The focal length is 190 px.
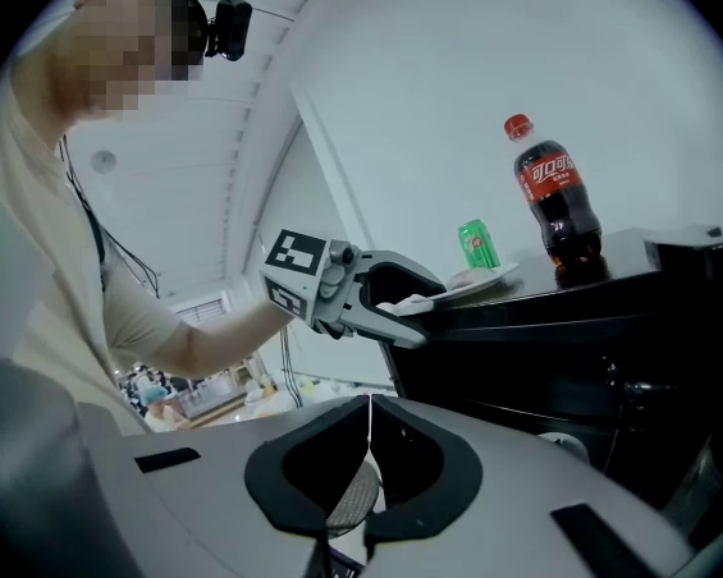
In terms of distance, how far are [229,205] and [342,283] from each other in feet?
8.87

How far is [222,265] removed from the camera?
10.531 ft

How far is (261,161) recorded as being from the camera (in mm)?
1531

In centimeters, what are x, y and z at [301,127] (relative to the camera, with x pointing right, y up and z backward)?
(-46.5, 124.0, -122.9)

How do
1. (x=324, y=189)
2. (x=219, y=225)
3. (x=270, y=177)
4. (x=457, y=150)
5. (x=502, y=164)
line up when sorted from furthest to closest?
1. (x=219, y=225)
2. (x=270, y=177)
3. (x=324, y=189)
4. (x=457, y=150)
5. (x=502, y=164)

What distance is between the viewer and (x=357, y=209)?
76.8 cm

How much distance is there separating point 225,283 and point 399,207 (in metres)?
4.12

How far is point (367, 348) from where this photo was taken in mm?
1204

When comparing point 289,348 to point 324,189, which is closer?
point 324,189

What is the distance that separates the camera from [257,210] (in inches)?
82.09

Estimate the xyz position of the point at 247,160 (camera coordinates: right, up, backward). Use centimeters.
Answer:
(-106.1, 120.8, -150.5)

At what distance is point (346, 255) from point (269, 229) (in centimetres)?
211.2

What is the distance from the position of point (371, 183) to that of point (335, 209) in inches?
19.14

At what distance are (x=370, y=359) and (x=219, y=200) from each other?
2.44 meters

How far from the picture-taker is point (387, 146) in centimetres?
59.7

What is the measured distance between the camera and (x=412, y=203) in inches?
23.22

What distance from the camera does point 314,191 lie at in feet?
4.12

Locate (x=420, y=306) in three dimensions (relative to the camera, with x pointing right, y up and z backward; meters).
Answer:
(0.066, -0.019, -0.210)

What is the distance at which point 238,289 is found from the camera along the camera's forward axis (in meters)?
3.52

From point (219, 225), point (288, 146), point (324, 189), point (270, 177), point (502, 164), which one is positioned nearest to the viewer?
point (502, 164)

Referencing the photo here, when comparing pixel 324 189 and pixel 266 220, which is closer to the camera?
pixel 324 189

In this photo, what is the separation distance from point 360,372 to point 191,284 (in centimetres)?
375.8

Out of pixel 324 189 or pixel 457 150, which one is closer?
pixel 457 150
